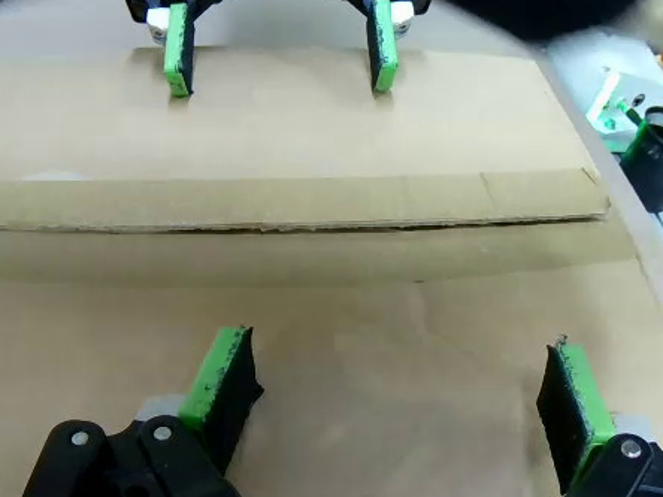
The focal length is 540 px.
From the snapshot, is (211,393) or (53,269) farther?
(53,269)

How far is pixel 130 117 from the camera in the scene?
220mm

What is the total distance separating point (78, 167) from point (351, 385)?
0.14 meters

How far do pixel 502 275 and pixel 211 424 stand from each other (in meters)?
0.12

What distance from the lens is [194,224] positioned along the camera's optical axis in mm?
187

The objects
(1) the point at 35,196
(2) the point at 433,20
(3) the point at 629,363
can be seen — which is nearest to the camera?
(3) the point at 629,363

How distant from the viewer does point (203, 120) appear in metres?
0.22

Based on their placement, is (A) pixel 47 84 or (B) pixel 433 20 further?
(B) pixel 433 20

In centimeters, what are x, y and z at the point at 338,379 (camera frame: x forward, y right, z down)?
(15.5, 0.2, 3.8)

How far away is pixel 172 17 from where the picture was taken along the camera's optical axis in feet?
0.72

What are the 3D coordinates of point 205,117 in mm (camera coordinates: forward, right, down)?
(222, -54, -55)

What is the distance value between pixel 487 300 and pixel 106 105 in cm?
18.1

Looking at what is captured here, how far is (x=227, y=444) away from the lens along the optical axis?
11.9 centimetres

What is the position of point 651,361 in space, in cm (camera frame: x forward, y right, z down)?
(16.1, 10.9, 4.0)

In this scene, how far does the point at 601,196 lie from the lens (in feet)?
0.68

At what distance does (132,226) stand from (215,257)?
0.03 metres

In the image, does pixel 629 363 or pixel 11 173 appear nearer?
pixel 629 363

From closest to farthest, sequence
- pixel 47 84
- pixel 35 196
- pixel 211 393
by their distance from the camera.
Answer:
pixel 211 393
pixel 35 196
pixel 47 84

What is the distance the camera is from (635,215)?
0.35 m

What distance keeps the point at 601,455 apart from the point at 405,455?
6.4 centimetres

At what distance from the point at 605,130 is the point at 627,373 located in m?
0.55

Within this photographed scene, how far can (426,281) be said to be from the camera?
17.9 centimetres

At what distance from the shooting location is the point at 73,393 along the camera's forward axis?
5.72 inches
